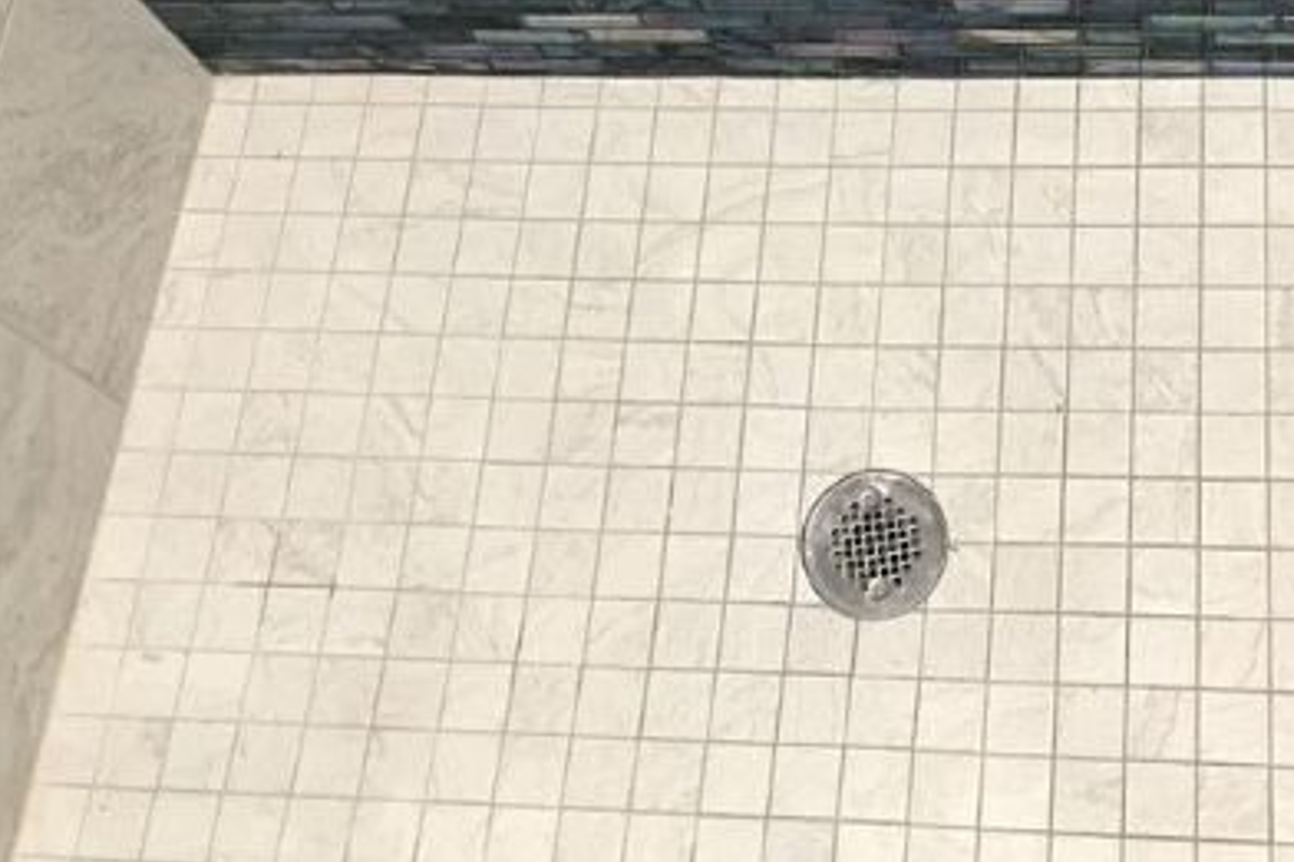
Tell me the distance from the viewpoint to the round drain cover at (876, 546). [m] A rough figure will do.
1.85 meters from the camera.
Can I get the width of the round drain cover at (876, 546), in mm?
That'd be about 102 millimeters.
